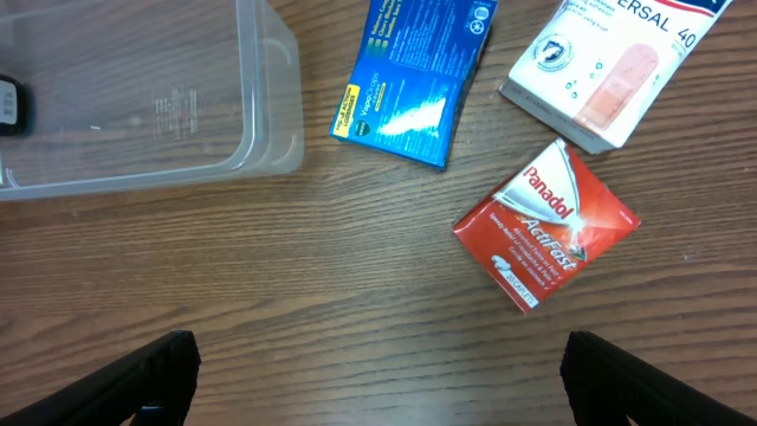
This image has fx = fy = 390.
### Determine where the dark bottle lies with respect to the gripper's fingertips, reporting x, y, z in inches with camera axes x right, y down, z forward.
(-12.3, -5.0, 9.4)

